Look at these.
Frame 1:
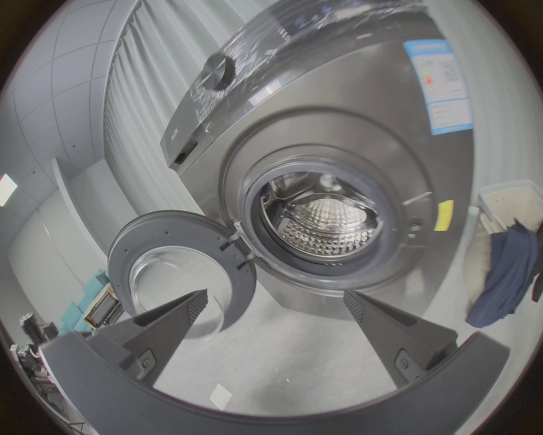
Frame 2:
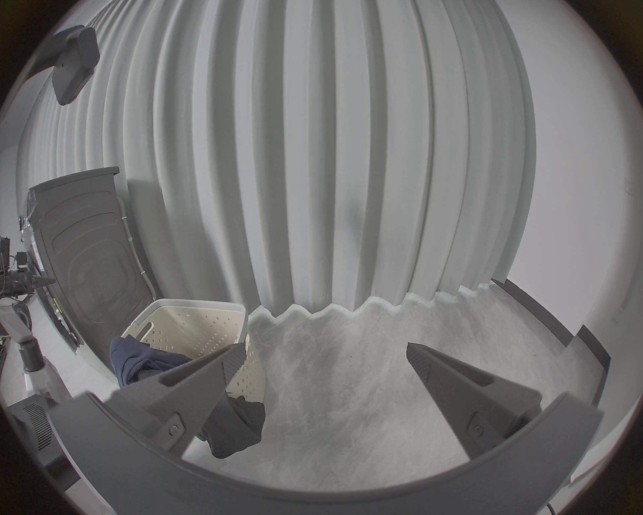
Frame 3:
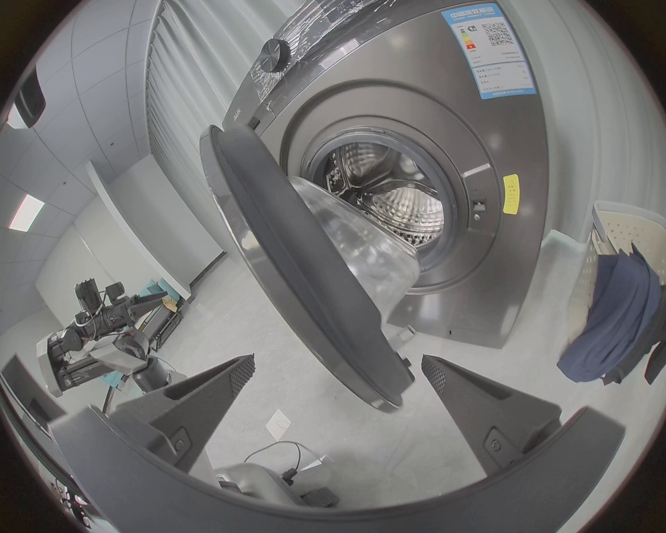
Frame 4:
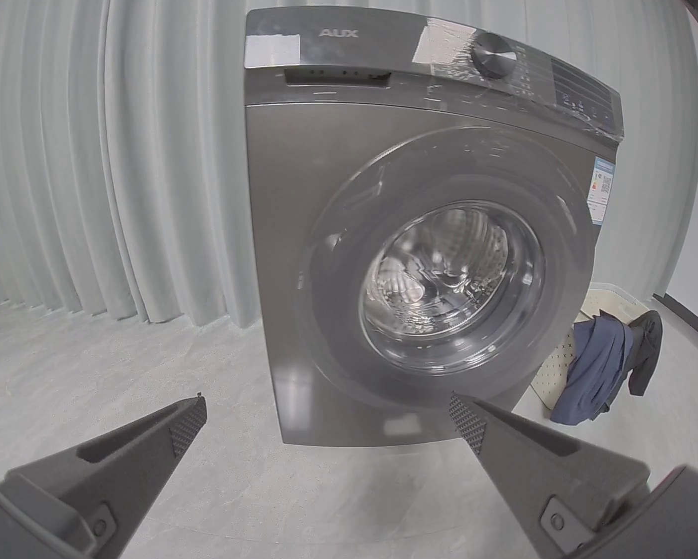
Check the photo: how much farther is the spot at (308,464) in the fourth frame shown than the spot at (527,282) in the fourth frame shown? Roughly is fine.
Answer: ~168mm
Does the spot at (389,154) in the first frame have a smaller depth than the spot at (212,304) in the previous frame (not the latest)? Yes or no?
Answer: Yes
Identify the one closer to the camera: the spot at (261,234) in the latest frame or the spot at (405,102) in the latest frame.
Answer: The spot at (405,102) in the latest frame
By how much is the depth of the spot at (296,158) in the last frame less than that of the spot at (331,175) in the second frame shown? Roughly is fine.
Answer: 365mm
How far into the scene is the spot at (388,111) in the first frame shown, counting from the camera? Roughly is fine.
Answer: ~118mm
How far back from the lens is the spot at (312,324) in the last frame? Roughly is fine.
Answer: ~362mm
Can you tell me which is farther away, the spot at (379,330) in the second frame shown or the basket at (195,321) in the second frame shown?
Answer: The spot at (379,330) in the second frame shown
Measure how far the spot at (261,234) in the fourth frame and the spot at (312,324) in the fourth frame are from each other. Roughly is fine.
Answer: ~144mm
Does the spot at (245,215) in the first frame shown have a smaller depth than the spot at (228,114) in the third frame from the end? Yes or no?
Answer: Yes
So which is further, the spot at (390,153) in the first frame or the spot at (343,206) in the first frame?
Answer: The spot at (343,206) in the first frame
